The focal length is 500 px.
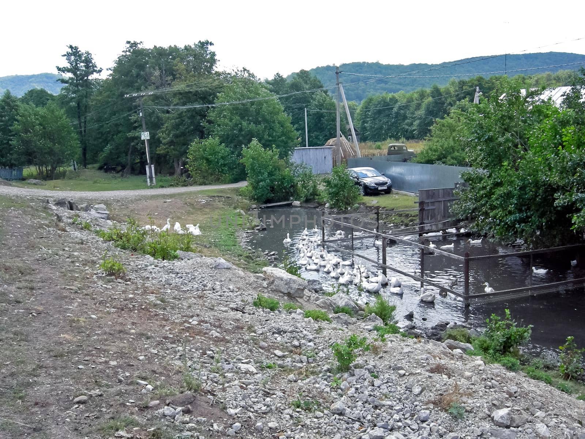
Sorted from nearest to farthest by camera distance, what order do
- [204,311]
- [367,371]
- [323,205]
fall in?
[367,371] → [204,311] → [323,205]

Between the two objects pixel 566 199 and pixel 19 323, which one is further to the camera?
pixel 566 199

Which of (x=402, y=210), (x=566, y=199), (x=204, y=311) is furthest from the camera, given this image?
(x=402, y=210)

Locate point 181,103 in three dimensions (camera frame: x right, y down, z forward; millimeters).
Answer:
(-9033, -9389, 40406)

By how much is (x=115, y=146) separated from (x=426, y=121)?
38.1 meters

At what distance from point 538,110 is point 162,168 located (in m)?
39.6

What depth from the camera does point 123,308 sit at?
324 inches

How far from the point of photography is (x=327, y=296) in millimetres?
12320

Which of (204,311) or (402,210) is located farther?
(402,210)

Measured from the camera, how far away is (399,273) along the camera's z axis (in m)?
15.0

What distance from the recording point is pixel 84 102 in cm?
4953

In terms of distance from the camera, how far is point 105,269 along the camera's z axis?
403 inches

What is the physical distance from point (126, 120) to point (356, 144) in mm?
24169

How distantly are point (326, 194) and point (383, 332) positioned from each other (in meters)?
19.0

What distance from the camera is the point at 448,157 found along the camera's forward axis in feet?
95.5

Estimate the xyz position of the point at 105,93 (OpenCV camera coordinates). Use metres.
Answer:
(-18.03, -12.10, 48.00)

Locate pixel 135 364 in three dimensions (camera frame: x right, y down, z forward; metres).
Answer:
(-1.91, 1.77, 6.07)

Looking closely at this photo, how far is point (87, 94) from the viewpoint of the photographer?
49625 mm

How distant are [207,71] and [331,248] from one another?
3137cm

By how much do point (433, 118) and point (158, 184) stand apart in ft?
122

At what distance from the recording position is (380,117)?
7600 centimetres

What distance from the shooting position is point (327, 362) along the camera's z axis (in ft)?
22.9
